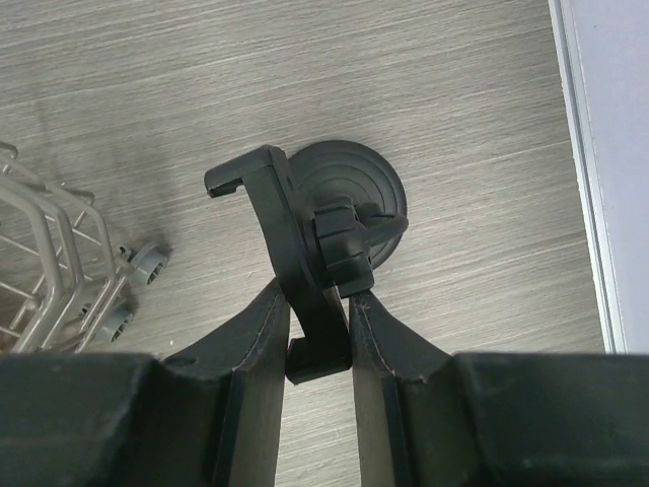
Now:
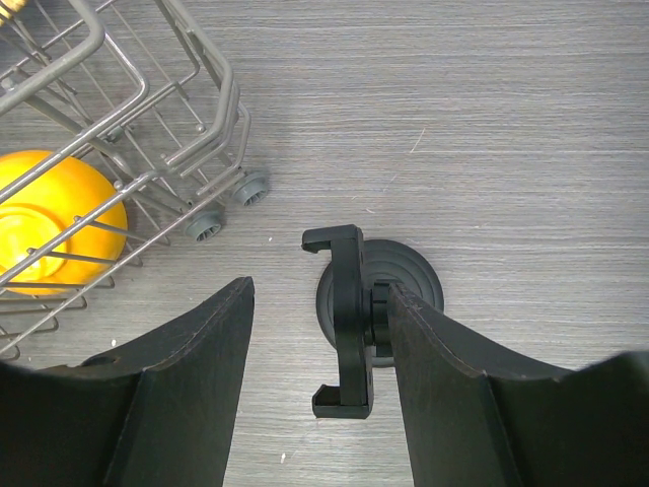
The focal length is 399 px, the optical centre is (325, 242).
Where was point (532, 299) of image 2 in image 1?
[457, 329]
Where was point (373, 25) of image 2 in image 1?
[219, 59]
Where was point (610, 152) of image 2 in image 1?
[510, 156]
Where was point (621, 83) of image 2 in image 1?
[509, 74]
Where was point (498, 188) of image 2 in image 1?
hidden
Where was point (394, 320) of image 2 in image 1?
on the gripper
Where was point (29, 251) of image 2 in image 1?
out of view
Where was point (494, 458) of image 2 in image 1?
on the gripper
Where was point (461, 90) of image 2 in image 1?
[341, 120]
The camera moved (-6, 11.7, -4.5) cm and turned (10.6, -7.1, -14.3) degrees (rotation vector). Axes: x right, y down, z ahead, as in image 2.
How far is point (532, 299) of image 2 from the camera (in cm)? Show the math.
In image 1: (457, 329)
Lens distortion: small
With the camera's turn undone = (457, 329) rotated by (-10.6, 7.1, 14.3) degrees = (487, 458)
Parallax in y = 458 − 299 = 159 px
Pixels from centre = 458 − 242 = 216 px
Depth = (focal length × move down − pixels from centre × move ahead) / parallax = (399 × 11.7 − 216 × (-4.5)) / 159 = (4668.3 − (-972)) / 159 = 5640.3 / 159 = 35.5 cm
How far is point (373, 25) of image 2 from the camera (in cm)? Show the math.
In image 1: (219, 59)
Lens distortion: small
With the camera's turn undone = (219, 59) rotated by (-10.6, 7.1, 14.3) degrees = (311, 132)
Parallax in y = 132 − 25 = 107 px
Pixels from centre = 132 − 242 = -110 px
Depth = (focal length × move down − pixels from centre × move ahead) / parallax = (399 × 11.7 − (-110) × (-4.5)) / 107 = (4668.3 − 495) / 107 = 4173.3 / 107 = 39.0 cm
